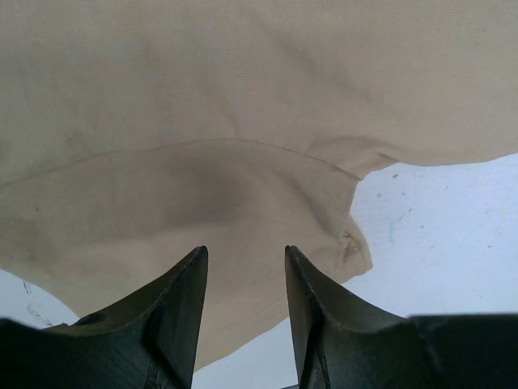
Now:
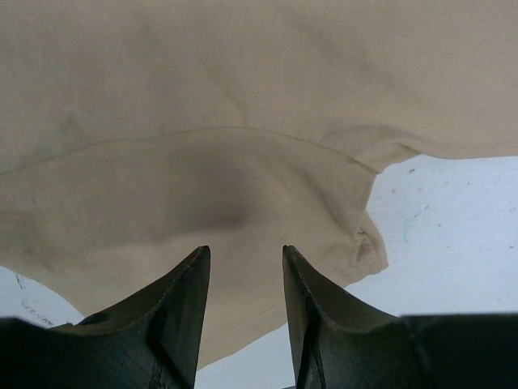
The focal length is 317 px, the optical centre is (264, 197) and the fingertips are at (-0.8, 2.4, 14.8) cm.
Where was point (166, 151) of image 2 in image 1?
[164, 161]
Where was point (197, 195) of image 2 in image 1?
[192, 202]
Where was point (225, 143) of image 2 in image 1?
[218, 153]
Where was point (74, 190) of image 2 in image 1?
[76, 199]
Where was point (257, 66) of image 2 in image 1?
[248, 84]
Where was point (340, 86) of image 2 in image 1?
[323, 101]
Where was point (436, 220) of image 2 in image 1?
[419, 221]
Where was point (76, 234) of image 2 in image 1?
[77, 240]
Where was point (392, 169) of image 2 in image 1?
[374, 176]
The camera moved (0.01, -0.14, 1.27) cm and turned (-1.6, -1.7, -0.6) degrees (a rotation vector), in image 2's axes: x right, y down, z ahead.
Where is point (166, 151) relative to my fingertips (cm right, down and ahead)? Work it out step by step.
Same point in image 1: (164, 161)
Lens distortion: small
Corrected for the turn = (164, 161) rotated by (1.6, 1.7, 0.6) degrees = (174, 151)
Parallax in x = 174 - 166 = 8 px, too small to triangulate
Depth: about 15.1 cm
Right of the camera = (x - centre x) * depth / focal length = (166 - 264) * 15.1 / 317 = -4.7 cm
Down from the camera = (y - centre y) * depth / focal length = (151 - 197) * 15.1 / 317 = -2.2 cm
Offset = (right, down, depth) - fingertips = (-4.7, -2.2, 15.1) - (-0.8, 2.4, 14.8) = (-3.9, -4.6, 0.3) cm
Between the fingers? no
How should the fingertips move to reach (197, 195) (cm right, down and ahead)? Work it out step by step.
Same point in image 1: (192, 202)
Lens distortion: small
Corrected for the turn = (192, 202) rotated by (1.6, 1.7, 0.6) degrees = (202, 192)
Parallax in x = 202 - 197 = 5 px, too small to triangulate
Depth: about 16.4 cm
Right of the camera = (x - centre x) * depth / focal length = (197 - 264) * 16.4 / 317 = -3.5 cm
Down from the camera = (y - centre y) * depth / focal length = (195 - 197) * 16.4 / 317 = -0.1 cm
Offset = (right, down, depth) - fingertips = (-3.5, -0.1, 16.4) - (-0.8, 2.4, 14.8) = (-2.7, -2.5, 1.6) cm
Between the fingers? no
